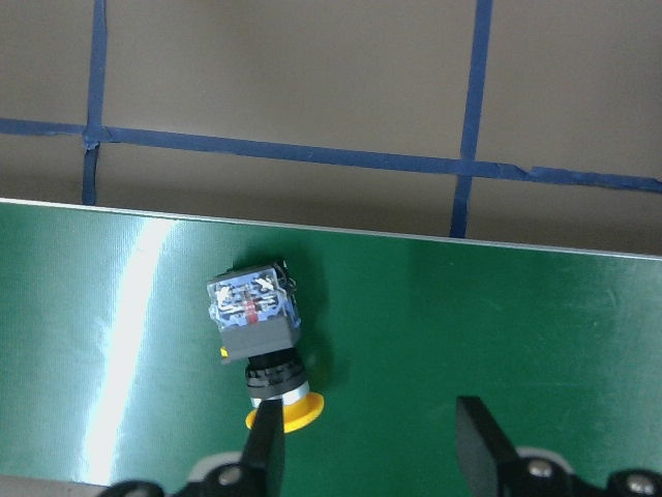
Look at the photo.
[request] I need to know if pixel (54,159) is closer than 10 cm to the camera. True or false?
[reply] False.
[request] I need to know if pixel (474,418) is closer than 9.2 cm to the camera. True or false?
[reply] False.
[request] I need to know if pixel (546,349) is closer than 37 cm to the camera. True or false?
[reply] True.
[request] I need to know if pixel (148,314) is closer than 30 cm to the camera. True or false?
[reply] True.
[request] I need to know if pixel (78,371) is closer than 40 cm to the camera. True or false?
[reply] True.
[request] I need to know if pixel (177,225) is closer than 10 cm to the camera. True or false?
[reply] False.
